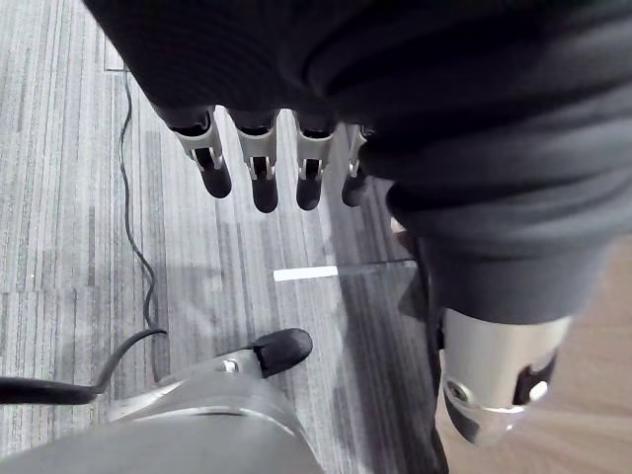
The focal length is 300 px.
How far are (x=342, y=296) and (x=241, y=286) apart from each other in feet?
0.650

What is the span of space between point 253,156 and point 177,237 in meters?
0.494

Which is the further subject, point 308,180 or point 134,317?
point 134,317

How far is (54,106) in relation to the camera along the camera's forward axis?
59.9 cm

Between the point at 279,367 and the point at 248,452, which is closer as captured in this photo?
the point at 248,452

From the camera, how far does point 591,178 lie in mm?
46

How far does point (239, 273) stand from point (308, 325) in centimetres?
16.8

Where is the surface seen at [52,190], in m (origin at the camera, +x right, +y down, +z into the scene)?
(-0.507, -0.105, 0.562)

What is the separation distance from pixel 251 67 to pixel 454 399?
0.103m

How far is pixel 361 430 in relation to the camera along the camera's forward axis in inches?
21.25

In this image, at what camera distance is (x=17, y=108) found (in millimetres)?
584

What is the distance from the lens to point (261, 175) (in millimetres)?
170

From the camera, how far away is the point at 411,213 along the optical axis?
0.064 metres

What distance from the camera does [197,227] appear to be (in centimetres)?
59.3

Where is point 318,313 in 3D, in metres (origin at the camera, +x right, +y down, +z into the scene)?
(-0.008, 0.132, 0.582)

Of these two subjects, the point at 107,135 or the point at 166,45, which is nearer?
the point at 166,45

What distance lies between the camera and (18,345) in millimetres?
492

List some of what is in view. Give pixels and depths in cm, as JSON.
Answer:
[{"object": "grey floor", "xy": [58, 197], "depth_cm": 56.1}]
